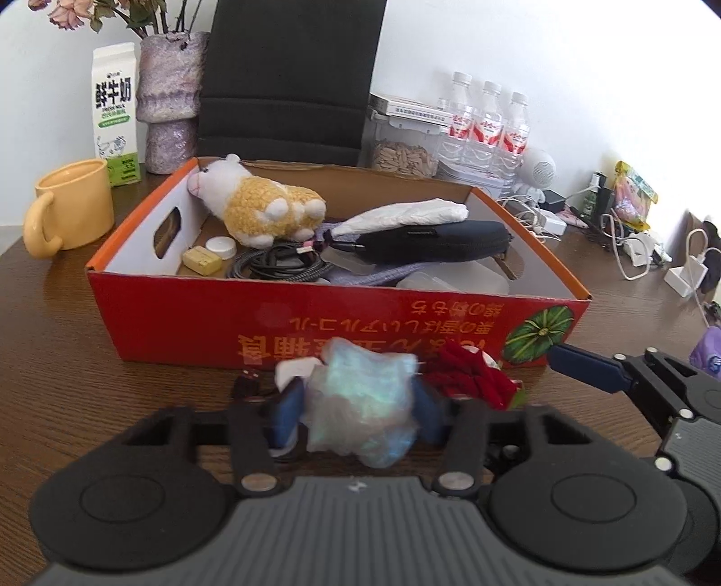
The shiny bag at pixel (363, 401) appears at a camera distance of 125 mm.
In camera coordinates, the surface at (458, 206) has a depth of 244 mm.
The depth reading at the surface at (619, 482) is 47 mm.
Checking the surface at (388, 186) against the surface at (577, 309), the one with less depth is the surface at (577, 309).
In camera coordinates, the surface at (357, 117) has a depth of 438 mm.
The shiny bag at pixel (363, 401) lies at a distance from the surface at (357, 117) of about 436 mm.
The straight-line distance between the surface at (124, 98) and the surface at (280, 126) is 255 mm.
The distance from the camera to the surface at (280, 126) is 440 mm.
